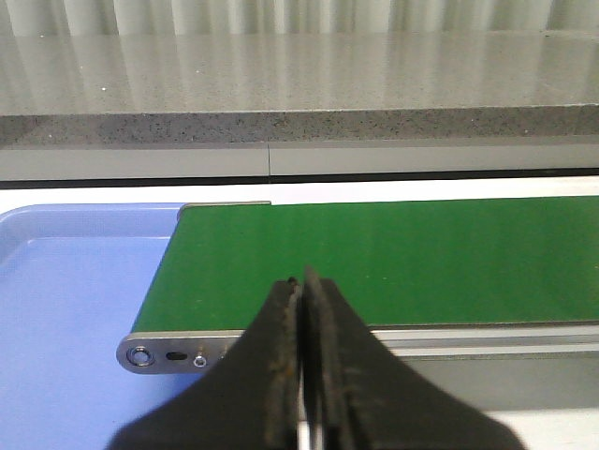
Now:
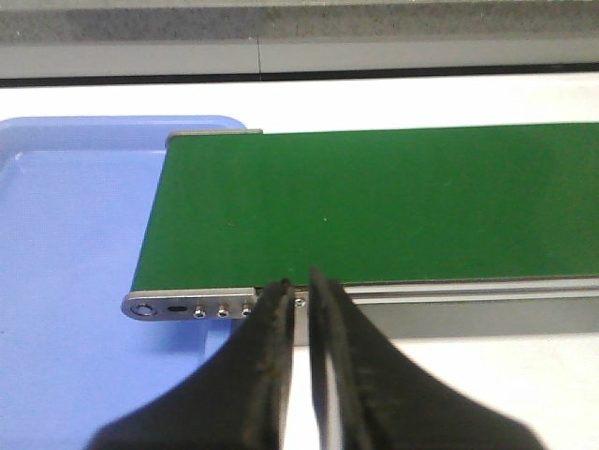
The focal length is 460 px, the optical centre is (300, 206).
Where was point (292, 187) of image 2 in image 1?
[300, 246]
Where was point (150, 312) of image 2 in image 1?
[147, 361]
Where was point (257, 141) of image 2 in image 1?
[266, 210]
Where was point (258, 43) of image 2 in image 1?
[268, 148]
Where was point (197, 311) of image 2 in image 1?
[198, 357]
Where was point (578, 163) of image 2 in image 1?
[585, 226]
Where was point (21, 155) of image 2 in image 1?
[32, 240]
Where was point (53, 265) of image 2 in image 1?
[47, 337]
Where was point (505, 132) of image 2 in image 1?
[508, 203]
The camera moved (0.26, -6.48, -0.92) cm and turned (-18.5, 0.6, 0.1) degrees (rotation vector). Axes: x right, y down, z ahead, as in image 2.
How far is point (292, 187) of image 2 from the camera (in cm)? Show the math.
Match in image 1: (300, 246)
Lens distortion: small
With the camera's turn undone = (300, 246) rotated by (18.5, -0.6, -0.1) degrees = (295, 95)
Disparity in y = 95 - 187 = -92 px
Pixels from centre = 95 - 206 = -111 px
Depth = (focal length × move down - pixels from centre × move ahead) / disparity = (460 × (-6.48) - (-111) × (-0.92)) / (-92) = (-2980.8 - 102.12) / (-92) = -3082.92 / (-92) = 33.5 cm
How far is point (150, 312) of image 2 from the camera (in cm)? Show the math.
Match in image 1: (147, 361)
Lens distortion: small
With the camera's turn undone = (147, 361) rotated by (18.5, -0.6, -0.1) degrees = (150, 207)
Disparity in y = 207 - 312 = -105 px
Pixels from centre = 207 - 206 = 1 px
Depth = (focal length × move down - pixels from centre × move ahead) / disparity = (460 × (-6.48) - 1 × (-0.92)) / (-105) = (-2980.8 - (-0.92)) / (-105) = -2979.88 / (-105) = 28.4 cm
